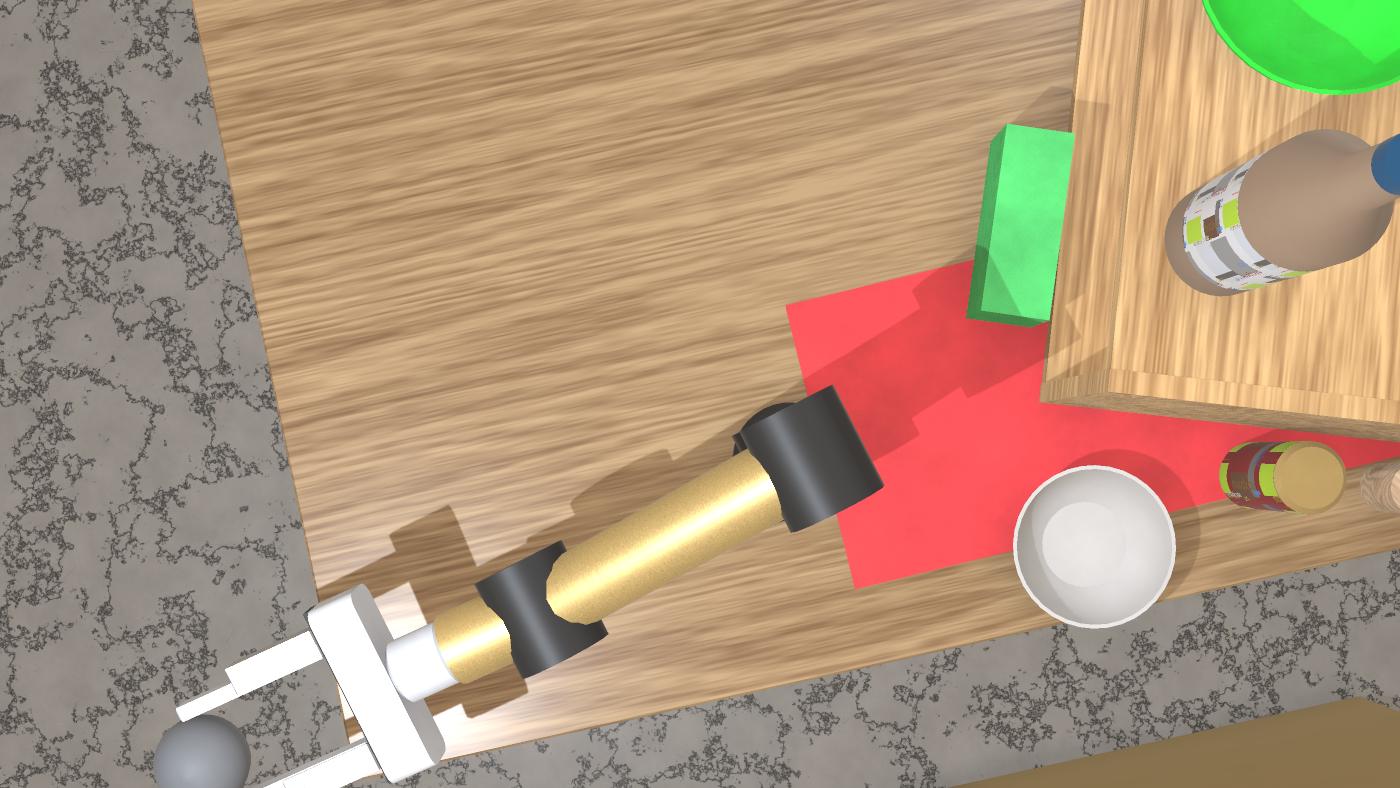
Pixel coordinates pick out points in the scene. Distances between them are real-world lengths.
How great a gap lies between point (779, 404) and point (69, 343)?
1.327 metres

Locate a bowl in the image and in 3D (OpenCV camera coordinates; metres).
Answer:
[1094,546], at (0.316, 0.122, 1.315)

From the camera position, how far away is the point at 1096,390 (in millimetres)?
1132

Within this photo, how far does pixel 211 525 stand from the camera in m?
2.233

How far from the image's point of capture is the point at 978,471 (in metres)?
1.321

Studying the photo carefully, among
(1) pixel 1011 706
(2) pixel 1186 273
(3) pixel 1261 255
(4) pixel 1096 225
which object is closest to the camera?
(3) pixel 1261 255

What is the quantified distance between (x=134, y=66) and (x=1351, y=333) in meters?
1.724

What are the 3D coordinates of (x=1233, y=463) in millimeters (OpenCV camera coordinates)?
(418, 54, 1287)

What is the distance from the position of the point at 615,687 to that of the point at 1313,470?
557mm

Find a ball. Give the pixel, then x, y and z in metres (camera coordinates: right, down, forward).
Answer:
(202, 755), at (-0.345, 0.251, 1.140)

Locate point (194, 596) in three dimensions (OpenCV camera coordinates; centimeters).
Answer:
(-68.6, 27.5, 223.0)

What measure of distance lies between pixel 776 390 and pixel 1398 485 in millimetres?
484

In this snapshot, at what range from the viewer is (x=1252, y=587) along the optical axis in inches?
87.76

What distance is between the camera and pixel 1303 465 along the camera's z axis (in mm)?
1187

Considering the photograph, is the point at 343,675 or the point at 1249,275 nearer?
the point at 1249,275

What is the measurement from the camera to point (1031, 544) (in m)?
1.307

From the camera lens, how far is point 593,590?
109.7 centimetres

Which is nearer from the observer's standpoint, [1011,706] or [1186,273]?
[1186,273]

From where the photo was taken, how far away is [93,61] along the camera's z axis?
88.84 inches
